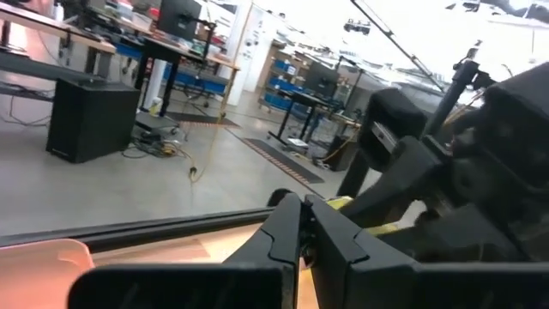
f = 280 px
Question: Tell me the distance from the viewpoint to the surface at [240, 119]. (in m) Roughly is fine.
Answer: 5.50 meters

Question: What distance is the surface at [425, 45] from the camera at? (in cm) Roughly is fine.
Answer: 460 centimeters

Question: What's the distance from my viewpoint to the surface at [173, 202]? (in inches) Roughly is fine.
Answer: 83 inches

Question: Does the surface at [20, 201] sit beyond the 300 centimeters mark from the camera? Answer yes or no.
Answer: no

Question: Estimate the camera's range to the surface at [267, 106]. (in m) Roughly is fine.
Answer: 5.99 meters

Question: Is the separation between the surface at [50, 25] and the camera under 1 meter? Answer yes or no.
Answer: no

